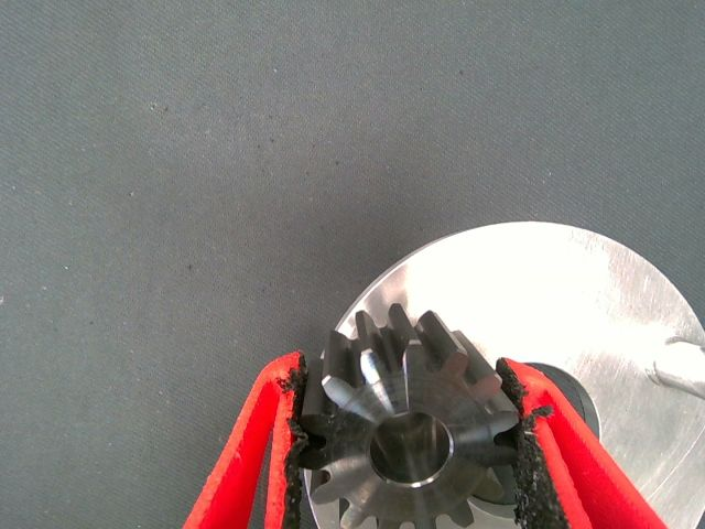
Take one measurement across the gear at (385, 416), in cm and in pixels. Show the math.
Actual span ≈ 4.0 cm
Edge pixels: (301, 416), (517, 416)
Span in pixels = 517 - 301 = 216 px
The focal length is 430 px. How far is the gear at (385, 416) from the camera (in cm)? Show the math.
Depth = focal length × actual span / span in pixels = 430 × 4.0 / 216 = 8.0 cm
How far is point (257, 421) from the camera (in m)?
0.076
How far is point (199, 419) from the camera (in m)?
0.137
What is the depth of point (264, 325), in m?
0.136
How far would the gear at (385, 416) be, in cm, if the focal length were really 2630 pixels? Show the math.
Depth = focal length × actual span / span in pixels = 2630 × 4.0 / 216 = 48.7 cm
